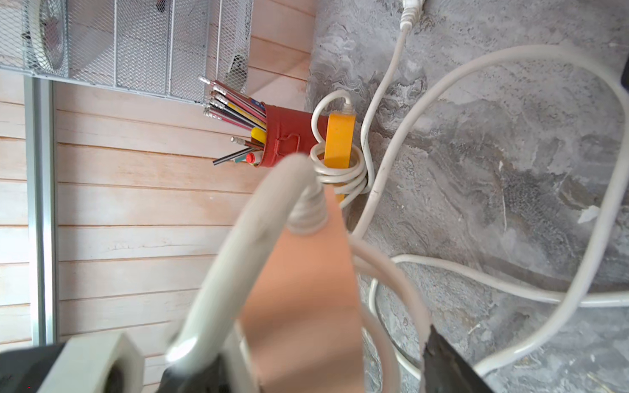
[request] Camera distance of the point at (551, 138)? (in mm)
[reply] 184
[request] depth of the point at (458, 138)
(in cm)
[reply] 24.9
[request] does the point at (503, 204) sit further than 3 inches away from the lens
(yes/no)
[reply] Yes.
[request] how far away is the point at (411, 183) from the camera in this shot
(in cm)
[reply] 30.1
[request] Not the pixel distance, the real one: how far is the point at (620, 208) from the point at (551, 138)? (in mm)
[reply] 54
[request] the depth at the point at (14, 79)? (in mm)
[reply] 454
